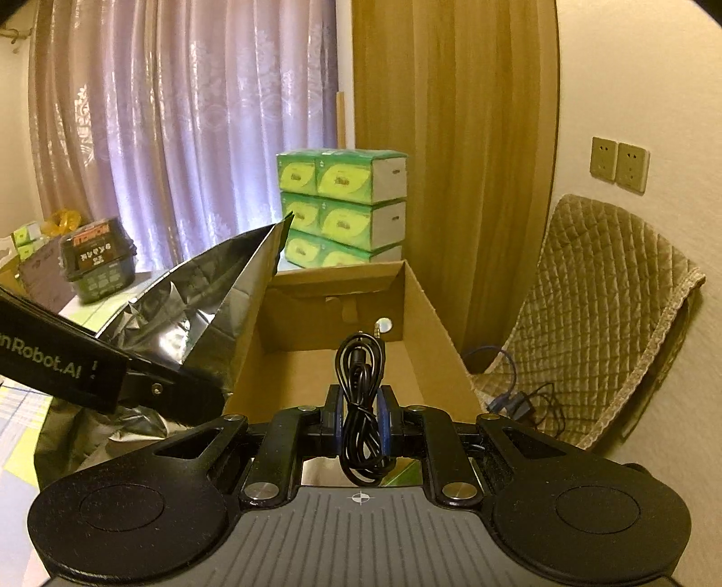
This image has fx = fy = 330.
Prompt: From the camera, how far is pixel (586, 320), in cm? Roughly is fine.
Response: 57 cm

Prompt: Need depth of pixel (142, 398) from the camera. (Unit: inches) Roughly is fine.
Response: 4 in

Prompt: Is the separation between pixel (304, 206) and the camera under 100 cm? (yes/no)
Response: yes

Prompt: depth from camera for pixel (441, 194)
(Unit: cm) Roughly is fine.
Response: 73 cm

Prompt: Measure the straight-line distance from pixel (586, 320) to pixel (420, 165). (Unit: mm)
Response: 480 mm

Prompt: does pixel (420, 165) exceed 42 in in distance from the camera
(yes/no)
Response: no

